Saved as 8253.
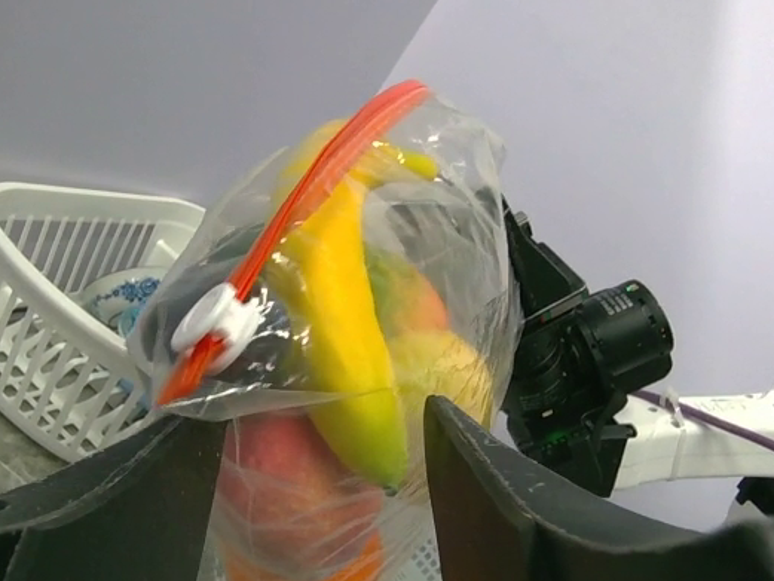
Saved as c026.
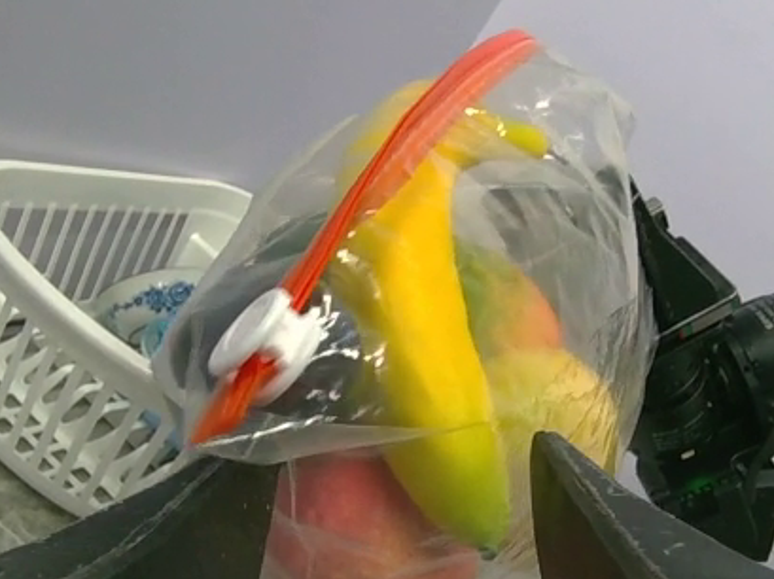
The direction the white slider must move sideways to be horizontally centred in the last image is right.
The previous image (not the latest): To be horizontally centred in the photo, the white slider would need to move right.
